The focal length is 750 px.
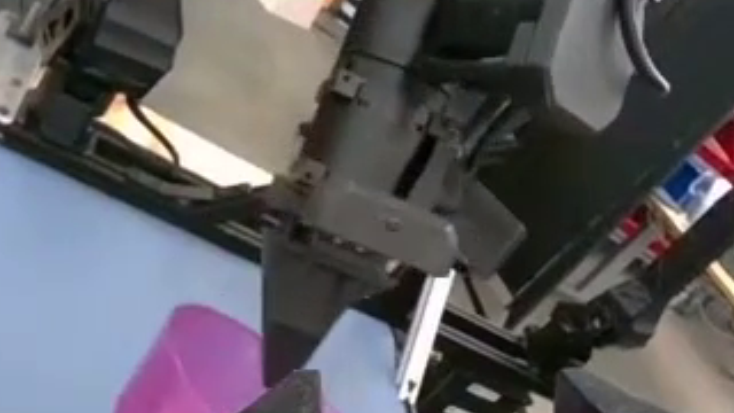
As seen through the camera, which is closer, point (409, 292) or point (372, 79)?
point (372, 79)

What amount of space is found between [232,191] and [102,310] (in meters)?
0.216

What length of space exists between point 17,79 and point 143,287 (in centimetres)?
23.4

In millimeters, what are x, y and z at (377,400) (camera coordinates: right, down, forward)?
(10, 185, 693)

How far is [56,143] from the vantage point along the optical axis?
0.643 m

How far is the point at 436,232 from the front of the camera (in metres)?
0.272

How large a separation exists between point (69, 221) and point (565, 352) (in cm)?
58.0

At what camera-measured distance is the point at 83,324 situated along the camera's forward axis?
527 millimetres

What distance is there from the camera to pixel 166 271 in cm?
64.1

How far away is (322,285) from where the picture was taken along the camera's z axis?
1.093ft

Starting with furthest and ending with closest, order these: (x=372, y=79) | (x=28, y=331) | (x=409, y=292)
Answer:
(x=409, y=292), (x=28, y=331), (x=372, y=79)

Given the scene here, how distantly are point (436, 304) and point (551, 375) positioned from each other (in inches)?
9.45

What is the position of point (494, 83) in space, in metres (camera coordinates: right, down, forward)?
(0.051, -0.049, 0.306)

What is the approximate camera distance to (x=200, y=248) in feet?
2.307

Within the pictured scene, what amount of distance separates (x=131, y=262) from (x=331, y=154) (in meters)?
0.349

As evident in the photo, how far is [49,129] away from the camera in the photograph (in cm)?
63.4

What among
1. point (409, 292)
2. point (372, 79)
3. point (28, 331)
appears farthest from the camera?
point (409, 292)

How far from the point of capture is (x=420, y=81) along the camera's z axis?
334 millimetres

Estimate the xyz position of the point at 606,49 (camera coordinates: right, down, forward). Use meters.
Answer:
(0.096, -0.062, 0.303)

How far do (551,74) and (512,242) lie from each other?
11.8 centimetres

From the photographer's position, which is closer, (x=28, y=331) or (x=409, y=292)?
(x=28, y=331)

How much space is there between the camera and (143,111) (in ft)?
2.477
